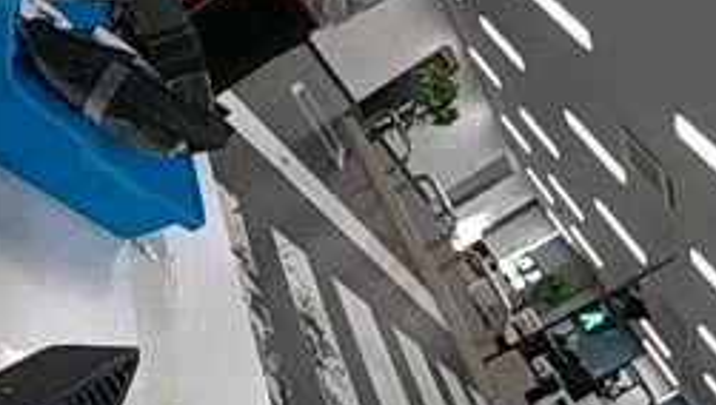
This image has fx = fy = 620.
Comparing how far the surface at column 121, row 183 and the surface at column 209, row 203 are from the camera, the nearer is the surface at column 121, row 183.
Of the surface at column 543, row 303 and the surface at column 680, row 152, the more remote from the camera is the surface at column 543, row 303.
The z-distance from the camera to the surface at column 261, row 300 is 2.8 m.
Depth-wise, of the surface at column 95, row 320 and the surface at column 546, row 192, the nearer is the surface at column 95, row 320.
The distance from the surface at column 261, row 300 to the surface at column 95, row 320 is 2.4 m.
